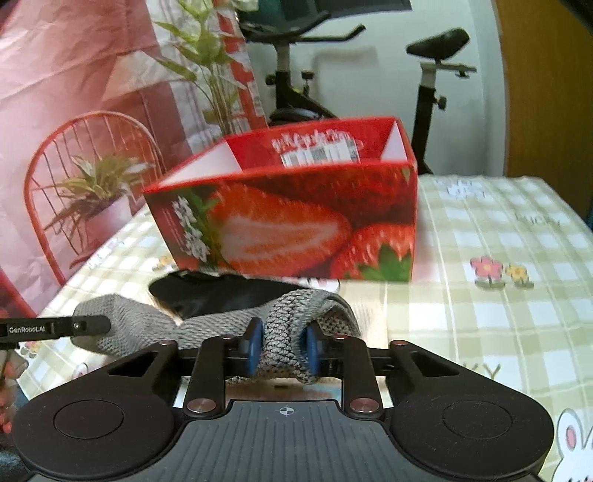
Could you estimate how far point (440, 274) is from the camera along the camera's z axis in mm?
261

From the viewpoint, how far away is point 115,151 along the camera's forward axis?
1.902ft

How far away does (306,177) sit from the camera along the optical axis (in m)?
0.229

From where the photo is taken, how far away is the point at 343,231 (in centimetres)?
25.2

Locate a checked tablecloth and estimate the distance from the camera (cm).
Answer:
[500,297], 21.1 cm

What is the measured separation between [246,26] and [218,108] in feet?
1.402

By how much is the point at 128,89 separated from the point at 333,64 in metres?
0.956

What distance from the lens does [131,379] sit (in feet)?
0.201

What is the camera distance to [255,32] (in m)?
0.800

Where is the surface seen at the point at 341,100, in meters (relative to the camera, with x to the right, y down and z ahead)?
(0.280, -0.769, 1.163)

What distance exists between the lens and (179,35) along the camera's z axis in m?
0.611

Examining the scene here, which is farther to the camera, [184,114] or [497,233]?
[184,114]

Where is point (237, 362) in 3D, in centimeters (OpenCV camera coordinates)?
(-1.6, 3.5, 9.0)

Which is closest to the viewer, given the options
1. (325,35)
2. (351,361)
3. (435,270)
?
(351,361)

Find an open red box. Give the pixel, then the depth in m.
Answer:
(297, 230), 0.268 m

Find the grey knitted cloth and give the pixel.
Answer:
(230, 326)

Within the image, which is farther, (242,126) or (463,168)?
(463,168)

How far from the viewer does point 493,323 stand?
7.59 inches

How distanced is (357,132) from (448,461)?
43.2 centimetres

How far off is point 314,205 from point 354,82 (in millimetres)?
1176
